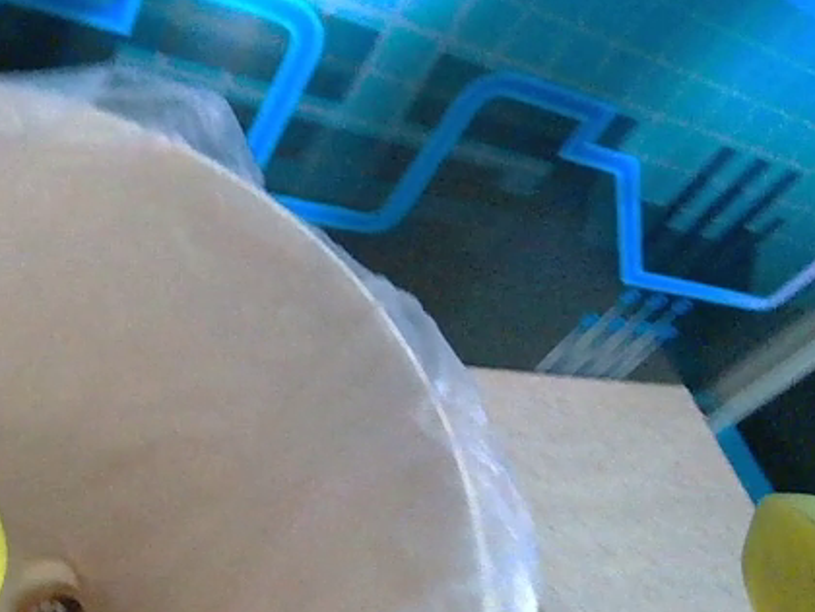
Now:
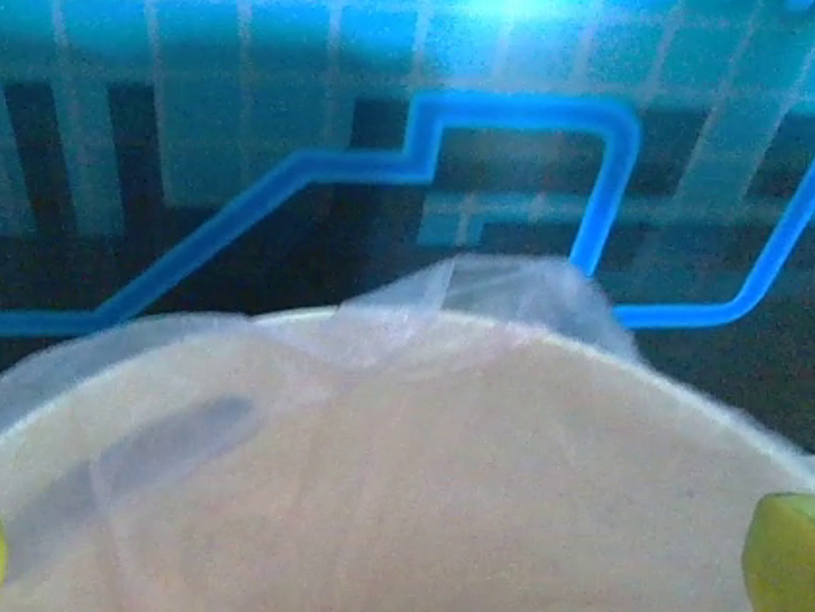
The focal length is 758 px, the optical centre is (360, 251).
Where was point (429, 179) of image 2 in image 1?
[125, 30]
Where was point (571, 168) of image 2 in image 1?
[259, 54]
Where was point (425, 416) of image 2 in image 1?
[66, 206]
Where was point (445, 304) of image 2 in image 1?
[98, 101]
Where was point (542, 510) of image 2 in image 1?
[163, 315]
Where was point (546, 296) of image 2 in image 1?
[193, 118]
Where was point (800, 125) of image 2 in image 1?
[449, 66]
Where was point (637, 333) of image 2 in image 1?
hidden
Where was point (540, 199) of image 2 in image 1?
[228, 76]
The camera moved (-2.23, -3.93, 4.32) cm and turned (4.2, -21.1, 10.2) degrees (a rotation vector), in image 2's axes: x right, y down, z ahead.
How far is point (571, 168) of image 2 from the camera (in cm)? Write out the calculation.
Same point in image 1: (259, 54)
Lens distortion: small
Corrected for the turn = (259, 54) rotated by (-4.2, 21.1, -10.2) degrees = (511, 107)
Disparity in y = 107 - 168 = -61 px
Pixels from centre = 107 - 251 = -144 px
Depth = (focal length * move down - pixels from centre * move ahead) / disparity = (758 * (-3.93) - (-144) * 4.32) / (-61) = (-2978.94 - (-622.08)) / (-61) = -2356.86 / (-61) = 38.6 cm
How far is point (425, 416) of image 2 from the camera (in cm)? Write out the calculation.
Same point in image 1: (66, 206)
Lens distortion: small
Corrected for the turn = (66, 206) rotated by (-4.2, 21.1, -10.2) degrees = (359, 288)
Disparity in y = 288 - 416 = -128 px
Pixels from centre = 288 - 251 = 37 px
Depth = (focal length * move down - pixels from centre * move ahead) / disparity = (758 * (-3.93) - 37 * 4.32) / (-128) = (-2978.94 - 159.84) / (-128) = -3138.78 / (-128) = 24.5 cm
